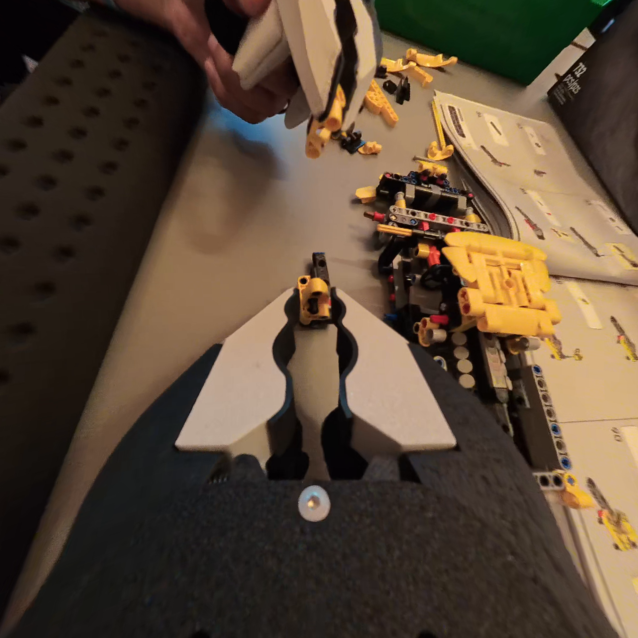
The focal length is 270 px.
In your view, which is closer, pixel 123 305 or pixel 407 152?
pixel 123 305

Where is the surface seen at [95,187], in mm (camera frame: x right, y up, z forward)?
(-131, 77, 157)

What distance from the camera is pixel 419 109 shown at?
0.315m

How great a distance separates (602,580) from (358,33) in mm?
334

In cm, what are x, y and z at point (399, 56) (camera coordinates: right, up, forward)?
(10.6, 34.4, 35.2)

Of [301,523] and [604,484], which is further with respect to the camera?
[604,484]

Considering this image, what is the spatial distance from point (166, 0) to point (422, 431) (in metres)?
0.316

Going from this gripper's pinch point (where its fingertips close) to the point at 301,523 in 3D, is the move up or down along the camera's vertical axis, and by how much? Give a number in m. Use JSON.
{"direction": "down", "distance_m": 0.051}

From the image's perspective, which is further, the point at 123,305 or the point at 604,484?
the point at 604,484

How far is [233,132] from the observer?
0.229 metres

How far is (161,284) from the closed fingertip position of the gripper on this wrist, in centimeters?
9.8

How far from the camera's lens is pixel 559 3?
1.071ft

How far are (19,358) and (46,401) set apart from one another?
2.2 centimetres

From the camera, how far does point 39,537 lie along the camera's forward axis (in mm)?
113

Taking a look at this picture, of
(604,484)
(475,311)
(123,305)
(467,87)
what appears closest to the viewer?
(475,311)

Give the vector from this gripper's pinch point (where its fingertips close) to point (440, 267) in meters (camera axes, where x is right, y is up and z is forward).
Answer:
(0.078, 0.017, 0.016)

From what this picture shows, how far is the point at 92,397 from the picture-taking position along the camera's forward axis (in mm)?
137

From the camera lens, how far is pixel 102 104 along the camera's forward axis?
0.179 m

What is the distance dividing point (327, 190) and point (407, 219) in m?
0.075

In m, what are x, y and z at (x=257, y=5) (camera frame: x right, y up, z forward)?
(-0.028, 0.143, 0.123)

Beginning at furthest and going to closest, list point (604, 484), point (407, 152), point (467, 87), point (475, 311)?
point (467, 87)
point (407, 152)
point (604, 484)
point (475, 311)

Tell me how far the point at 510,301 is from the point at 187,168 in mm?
236

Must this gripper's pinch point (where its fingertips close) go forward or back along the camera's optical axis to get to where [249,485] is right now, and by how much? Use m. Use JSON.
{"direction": "back", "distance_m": 0.100}

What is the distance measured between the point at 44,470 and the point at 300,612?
0.140 m

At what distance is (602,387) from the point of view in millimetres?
216

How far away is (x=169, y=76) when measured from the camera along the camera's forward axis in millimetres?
205

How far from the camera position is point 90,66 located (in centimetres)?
18.8
